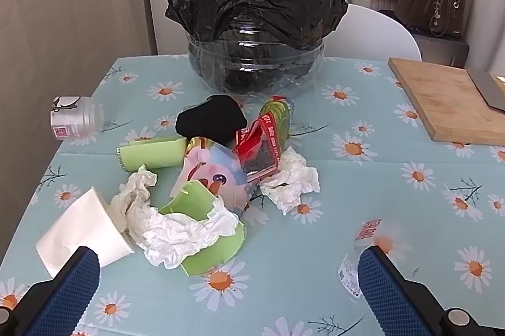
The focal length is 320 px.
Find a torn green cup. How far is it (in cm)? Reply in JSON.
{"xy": [194, 199], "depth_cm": 33.2}
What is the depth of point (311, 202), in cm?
36.9
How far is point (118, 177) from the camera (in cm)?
41.0
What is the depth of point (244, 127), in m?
0.435
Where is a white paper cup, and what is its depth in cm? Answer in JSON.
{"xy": [87, 225], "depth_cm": 29.2}
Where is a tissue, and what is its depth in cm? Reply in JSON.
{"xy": [296, 178], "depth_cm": 36.4}
